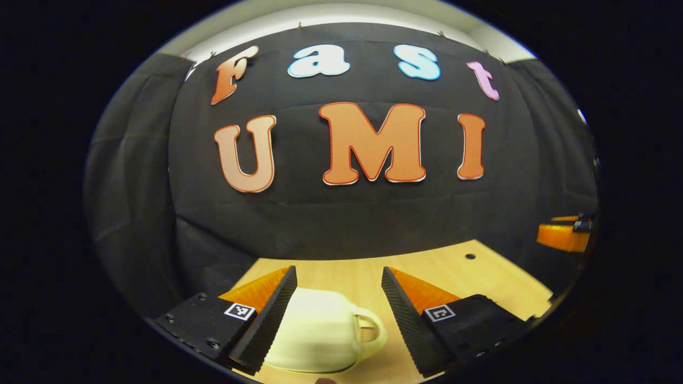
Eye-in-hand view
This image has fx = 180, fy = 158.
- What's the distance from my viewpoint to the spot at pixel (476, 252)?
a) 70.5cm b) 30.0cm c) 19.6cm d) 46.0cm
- d) 46.0cm
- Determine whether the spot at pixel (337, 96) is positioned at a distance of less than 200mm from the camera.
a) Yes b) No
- b) No
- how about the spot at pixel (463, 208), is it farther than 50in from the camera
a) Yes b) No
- b) No
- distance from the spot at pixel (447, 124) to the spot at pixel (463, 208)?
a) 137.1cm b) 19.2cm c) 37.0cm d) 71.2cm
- c) 37.0cm
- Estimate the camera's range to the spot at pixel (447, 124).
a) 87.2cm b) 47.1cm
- b) 47.1cm
